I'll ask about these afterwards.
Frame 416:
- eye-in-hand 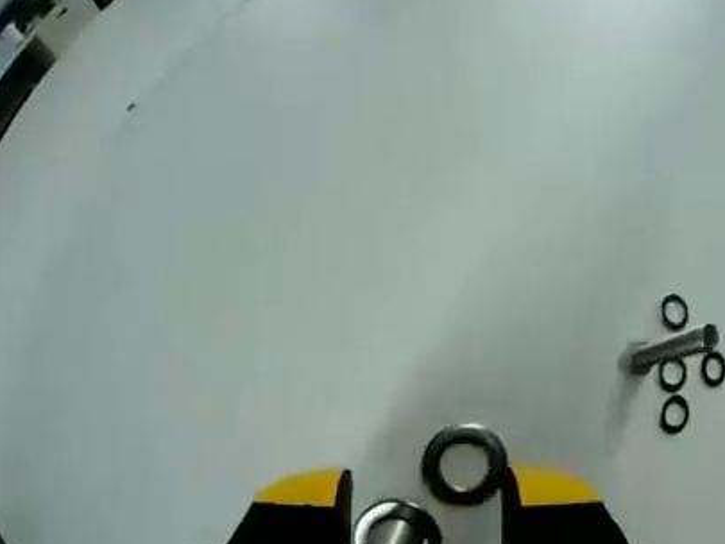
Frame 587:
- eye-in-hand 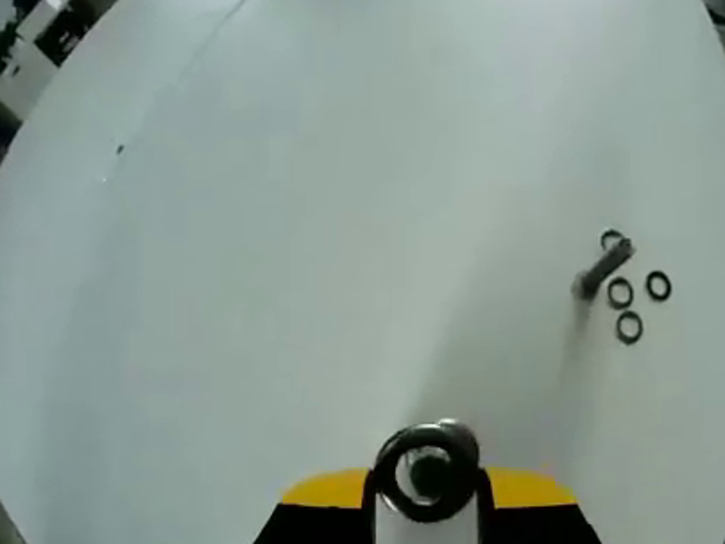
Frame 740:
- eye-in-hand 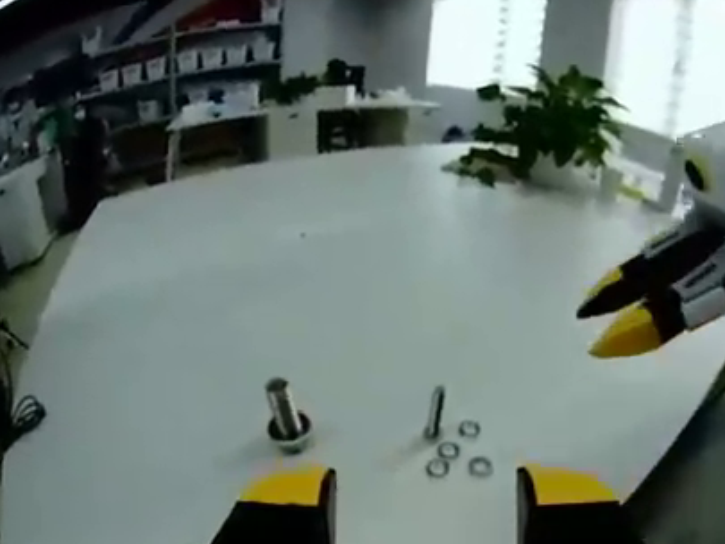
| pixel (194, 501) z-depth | 24.0 cm. |
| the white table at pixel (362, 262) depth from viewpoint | 56.4 cm. |
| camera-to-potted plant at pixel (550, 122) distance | 83.5 cm. |
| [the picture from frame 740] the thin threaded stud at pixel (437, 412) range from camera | 27.8 cm. |
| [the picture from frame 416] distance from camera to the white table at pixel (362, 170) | 20.3 cm. |
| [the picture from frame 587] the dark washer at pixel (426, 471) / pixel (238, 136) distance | 27.7 cm. |
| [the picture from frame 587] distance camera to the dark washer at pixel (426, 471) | 11.3 cm. |
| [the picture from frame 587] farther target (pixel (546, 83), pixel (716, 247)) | Pixel (546, 83). |
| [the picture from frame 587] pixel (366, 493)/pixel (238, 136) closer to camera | Pixel (366, 493). |
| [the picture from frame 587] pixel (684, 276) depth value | 17.2 cm. |
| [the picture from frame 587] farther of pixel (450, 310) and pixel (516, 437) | Pixel (450, 310). |
